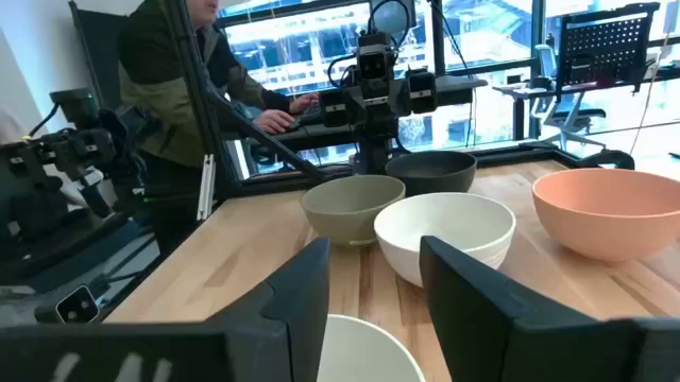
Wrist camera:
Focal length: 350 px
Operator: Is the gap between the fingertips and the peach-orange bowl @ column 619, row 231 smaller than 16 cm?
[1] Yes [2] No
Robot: 2
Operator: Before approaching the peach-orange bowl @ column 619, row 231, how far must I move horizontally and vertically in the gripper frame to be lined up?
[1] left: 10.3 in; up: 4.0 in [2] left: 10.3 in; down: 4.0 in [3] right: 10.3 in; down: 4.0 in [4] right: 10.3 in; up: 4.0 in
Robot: 3
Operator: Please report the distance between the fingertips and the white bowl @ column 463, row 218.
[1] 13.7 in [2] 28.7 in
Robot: 1
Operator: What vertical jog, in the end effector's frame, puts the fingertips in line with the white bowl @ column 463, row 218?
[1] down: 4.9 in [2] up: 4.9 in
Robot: 1
